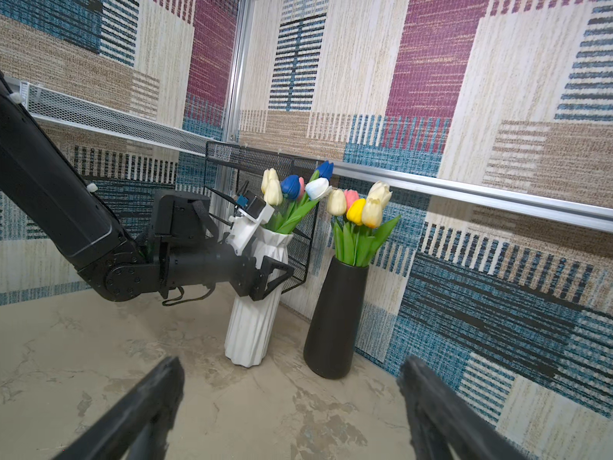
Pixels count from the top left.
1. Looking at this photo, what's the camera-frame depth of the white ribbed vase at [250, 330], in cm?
about 46.2 centimeters
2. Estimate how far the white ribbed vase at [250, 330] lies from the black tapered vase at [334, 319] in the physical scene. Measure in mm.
about 155 millimeters
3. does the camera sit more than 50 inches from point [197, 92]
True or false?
false
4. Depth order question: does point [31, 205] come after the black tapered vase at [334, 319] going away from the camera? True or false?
false
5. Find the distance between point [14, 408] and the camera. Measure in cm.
about 31.4 centimeters
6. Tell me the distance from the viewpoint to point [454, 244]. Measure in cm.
about 53.0 centimeters
